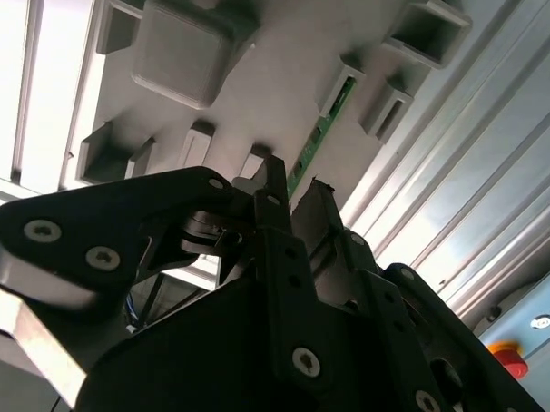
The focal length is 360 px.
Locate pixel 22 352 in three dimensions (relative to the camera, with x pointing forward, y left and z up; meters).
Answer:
(0.077, 0.056, -0.032)

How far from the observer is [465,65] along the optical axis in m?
0.246

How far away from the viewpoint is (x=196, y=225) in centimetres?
10.9

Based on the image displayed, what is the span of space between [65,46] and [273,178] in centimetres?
21.2

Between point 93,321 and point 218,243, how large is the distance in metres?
0.048

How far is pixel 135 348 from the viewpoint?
0.062 meters

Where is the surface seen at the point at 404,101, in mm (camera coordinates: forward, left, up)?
(231, -83, 67)

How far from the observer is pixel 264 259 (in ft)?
0.288

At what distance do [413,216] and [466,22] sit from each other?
0.160m

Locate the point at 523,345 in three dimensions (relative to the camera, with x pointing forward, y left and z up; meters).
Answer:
(0.332, -0.229, -0.129)

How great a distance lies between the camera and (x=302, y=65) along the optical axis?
0.244 m

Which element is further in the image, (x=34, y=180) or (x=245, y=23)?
(x=34, y=180)

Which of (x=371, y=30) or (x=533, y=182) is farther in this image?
(x=533, y=182)

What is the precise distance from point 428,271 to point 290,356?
31.5 cm

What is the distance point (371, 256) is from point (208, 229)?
5.4cm

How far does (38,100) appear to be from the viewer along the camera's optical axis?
0.883 feet

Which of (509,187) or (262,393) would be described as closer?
(262,393)

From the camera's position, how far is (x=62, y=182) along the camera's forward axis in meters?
0.309

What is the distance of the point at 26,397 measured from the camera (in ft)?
4.852

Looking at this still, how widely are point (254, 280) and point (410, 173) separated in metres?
0.235

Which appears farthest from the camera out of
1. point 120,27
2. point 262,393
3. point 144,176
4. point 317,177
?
point 317,177

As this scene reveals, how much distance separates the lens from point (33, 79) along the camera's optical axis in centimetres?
26.1

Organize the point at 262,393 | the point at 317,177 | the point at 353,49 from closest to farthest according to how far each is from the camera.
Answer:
the point at 262,393, the point at 353,49, the point at 317,177
